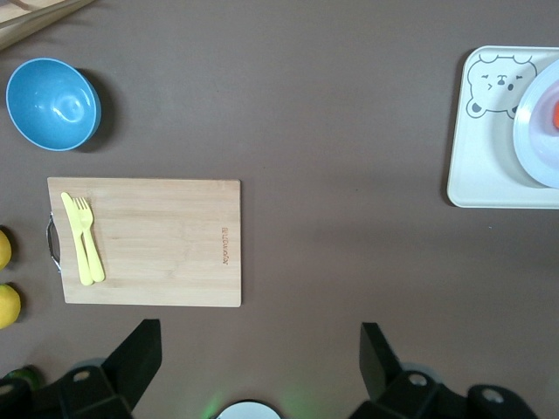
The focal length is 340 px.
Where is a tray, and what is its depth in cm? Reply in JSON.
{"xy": [487, 178], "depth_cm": 59.2}
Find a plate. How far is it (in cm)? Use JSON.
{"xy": [534, 131], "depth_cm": 57.6}
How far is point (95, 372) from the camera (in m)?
0.11
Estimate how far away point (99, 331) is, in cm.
65.5
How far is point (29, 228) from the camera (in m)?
0.60
